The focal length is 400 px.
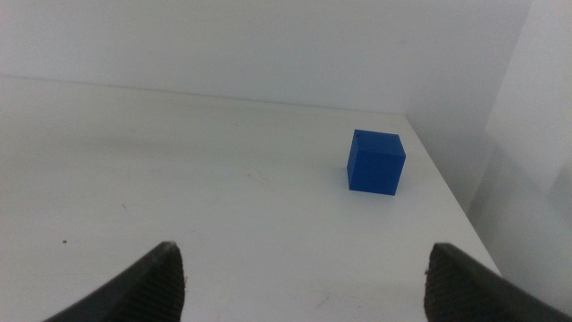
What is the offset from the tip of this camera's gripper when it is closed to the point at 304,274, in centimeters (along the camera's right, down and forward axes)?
(0.8, 6.3, 21.8)

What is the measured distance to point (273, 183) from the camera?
1.463 feet

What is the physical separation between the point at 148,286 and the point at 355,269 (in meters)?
0.281

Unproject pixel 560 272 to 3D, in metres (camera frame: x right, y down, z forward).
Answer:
(0.335, 0.137, 0.494)

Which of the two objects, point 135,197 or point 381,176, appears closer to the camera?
point 135,197

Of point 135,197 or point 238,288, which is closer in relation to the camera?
point 238,288

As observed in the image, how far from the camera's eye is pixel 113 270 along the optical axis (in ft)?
1.032

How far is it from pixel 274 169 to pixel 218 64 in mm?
241

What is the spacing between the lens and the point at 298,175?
0.467 meters

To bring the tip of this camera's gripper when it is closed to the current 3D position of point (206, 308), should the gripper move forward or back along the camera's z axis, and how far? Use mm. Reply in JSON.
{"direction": "forward", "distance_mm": 176}

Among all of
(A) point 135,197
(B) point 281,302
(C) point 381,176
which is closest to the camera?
(B) point 281,302

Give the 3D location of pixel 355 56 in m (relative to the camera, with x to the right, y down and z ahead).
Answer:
(0.106, -0.159, 0.624)

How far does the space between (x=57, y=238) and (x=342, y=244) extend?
24.5 cm

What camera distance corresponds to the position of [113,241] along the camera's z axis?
34.2cm

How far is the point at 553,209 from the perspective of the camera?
51.5 centimetres

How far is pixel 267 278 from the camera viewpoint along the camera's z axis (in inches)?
12.85

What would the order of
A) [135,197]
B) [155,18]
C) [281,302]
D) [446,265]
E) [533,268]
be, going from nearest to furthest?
1. [446,265]
2. [281,302]
3. [135,197]
4. [533,268]
5. [155,18]

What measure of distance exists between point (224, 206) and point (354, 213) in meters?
0.133

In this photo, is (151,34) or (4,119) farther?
(151,34)

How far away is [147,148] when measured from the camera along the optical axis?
0.480 m

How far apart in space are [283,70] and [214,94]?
0.119 m

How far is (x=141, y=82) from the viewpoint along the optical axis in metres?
0.641

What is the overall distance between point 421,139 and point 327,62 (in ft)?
0.709

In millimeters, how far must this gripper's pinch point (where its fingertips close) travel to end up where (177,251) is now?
38

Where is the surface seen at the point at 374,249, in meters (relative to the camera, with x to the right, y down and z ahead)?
(0.082, 0.082, 0.374)

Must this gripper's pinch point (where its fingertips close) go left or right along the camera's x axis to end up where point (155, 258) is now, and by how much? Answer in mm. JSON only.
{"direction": "left", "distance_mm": 39}

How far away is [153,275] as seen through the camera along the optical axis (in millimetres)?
93
